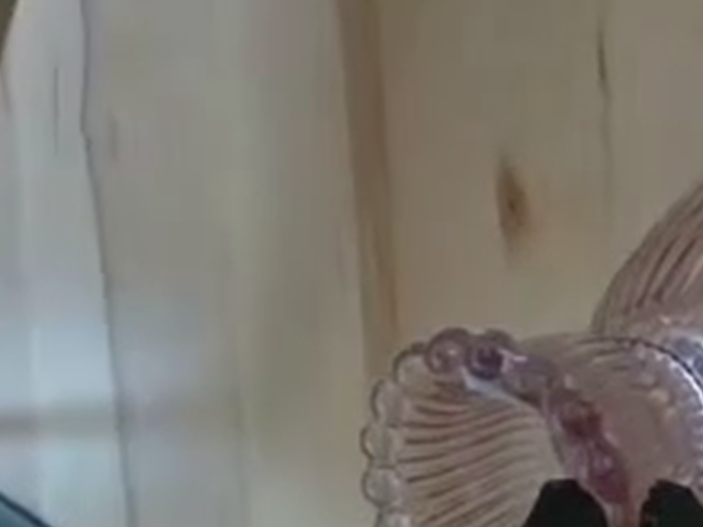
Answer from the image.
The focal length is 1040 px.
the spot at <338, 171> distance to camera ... 30cm
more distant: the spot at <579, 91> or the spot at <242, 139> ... the spot at <242, 139>
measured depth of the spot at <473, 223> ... 27cm
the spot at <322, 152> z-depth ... 30cm
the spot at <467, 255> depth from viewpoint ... 27cm
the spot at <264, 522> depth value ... 30cm
